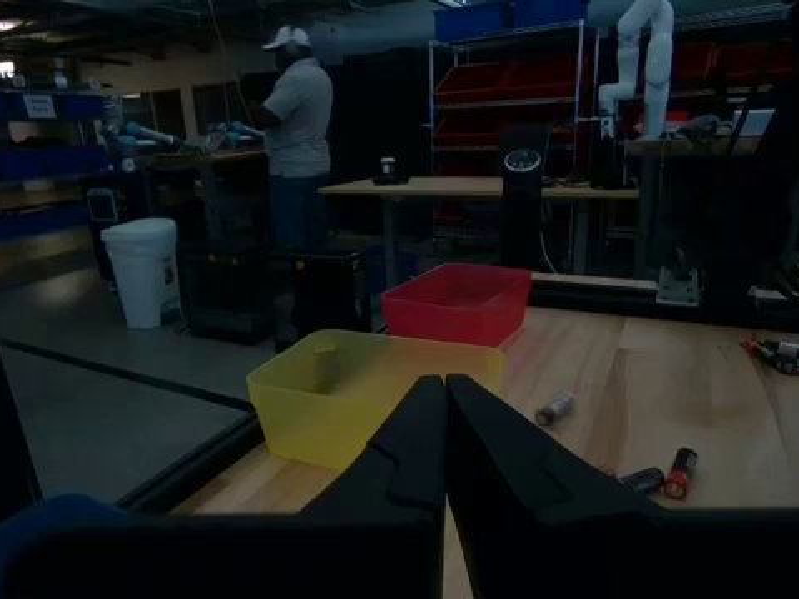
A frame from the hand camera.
Input: where is the battery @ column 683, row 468 relative to the camera? answer as x, y, z in mm, using x right, y down, z forward.
Output: (205, 117, 383)
